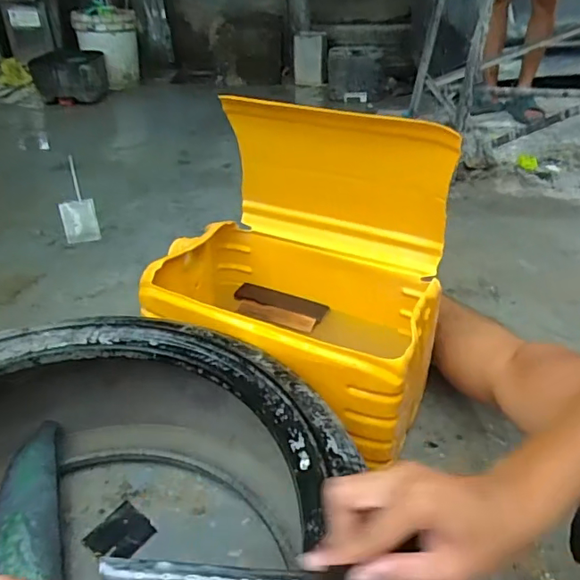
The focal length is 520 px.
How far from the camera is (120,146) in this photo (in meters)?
2.33

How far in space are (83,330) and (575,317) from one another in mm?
909

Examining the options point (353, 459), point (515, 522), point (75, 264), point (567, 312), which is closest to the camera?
point (515, 522)

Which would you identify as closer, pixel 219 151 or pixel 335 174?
pixel 335 174

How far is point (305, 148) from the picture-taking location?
754mm

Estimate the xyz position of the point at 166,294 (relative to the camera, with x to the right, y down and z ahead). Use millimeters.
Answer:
(-167, 5, 702)

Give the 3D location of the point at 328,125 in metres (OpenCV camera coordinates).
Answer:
(0.053, -0.224, 0.709)

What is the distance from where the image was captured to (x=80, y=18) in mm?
2200

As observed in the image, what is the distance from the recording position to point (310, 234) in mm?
831

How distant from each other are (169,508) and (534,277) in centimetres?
91.8

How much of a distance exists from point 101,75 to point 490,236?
177.2cm

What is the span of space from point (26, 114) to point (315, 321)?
1874 mm

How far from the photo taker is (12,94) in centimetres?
227.0

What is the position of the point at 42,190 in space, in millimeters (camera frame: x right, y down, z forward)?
(-1015, -408, 2134)

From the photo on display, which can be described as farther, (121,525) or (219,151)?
(219,151)

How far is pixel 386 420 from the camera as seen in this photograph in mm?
626

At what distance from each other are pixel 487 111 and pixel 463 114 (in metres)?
0.76

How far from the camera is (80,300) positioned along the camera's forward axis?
1.08 metres

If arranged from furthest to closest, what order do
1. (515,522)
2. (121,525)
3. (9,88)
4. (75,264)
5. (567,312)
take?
(9,88) > (75,264) > (567,312) > (121,525) > (515,522)

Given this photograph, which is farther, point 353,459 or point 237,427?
point 237,427

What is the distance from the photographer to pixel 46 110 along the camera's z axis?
213.8 cm

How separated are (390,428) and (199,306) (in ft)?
0.93

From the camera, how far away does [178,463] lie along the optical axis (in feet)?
2.40
